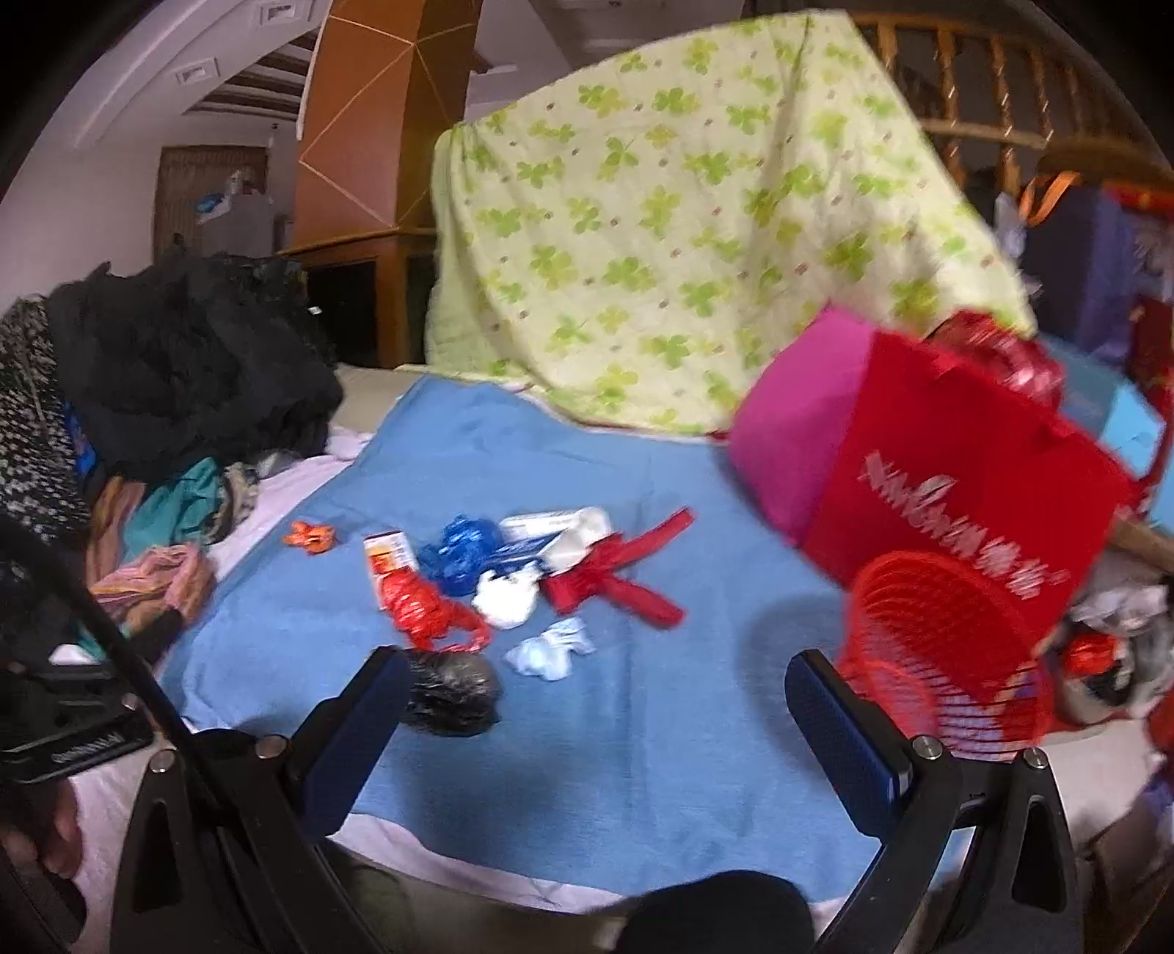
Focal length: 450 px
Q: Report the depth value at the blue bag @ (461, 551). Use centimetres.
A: 48.4cm
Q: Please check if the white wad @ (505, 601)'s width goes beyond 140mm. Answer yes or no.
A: No
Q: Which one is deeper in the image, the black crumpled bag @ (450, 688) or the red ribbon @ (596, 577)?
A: The red ribbon
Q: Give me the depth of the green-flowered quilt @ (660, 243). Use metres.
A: 0.993m
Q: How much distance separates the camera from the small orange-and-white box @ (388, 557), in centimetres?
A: 45.2cm
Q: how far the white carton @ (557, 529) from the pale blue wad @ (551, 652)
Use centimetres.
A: 14.8cm
